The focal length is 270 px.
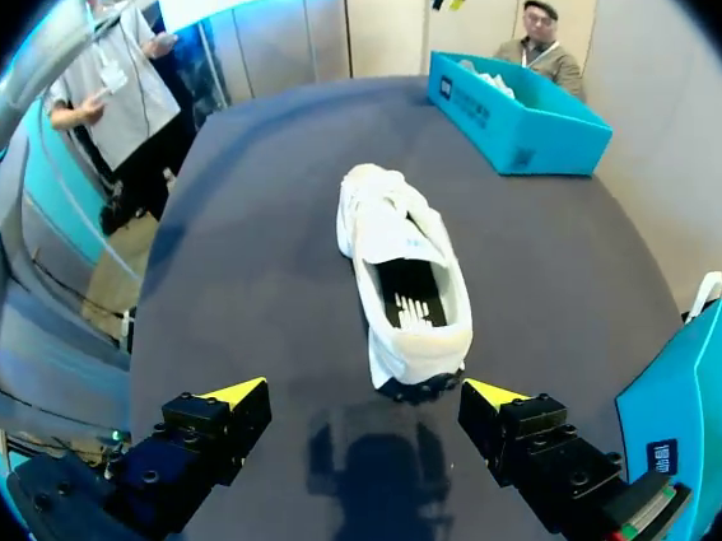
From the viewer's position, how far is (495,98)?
0.346m

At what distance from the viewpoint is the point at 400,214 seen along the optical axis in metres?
0.249

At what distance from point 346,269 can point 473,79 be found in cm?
43.5

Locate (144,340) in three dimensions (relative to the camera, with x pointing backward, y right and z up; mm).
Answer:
(-287, -317, -96)

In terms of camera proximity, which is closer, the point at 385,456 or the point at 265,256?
the point at 385,456

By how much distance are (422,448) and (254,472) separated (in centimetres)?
17.5

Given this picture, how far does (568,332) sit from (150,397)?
549 mm

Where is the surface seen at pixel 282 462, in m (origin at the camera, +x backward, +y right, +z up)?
(-0.210, -0.081, -0.191)

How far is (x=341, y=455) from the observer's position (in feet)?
0.703

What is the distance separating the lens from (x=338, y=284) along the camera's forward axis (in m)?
0.317

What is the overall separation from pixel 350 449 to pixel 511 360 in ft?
0.639

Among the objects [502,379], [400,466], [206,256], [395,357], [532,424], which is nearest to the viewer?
[532,424]

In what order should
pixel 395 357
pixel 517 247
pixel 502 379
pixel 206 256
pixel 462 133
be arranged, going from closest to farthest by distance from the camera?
1. pixel 395 357
2. pixel 502 379
3. pixel 517 247
4. pixel 206 256
5. pixel 462 133

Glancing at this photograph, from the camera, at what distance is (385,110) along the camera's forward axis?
1.844 ft

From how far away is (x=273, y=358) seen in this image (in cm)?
27.2

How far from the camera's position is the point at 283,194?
0.412m

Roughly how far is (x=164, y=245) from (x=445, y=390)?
1.588ft

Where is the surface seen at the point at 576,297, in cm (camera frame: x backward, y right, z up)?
(-28.2, 29.7, -3.2)

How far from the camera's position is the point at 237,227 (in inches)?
15.03

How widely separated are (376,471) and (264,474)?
115mm

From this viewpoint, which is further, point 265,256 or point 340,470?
point 265,256

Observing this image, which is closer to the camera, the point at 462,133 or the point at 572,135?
the point at 572,135

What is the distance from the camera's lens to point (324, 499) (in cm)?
18.8
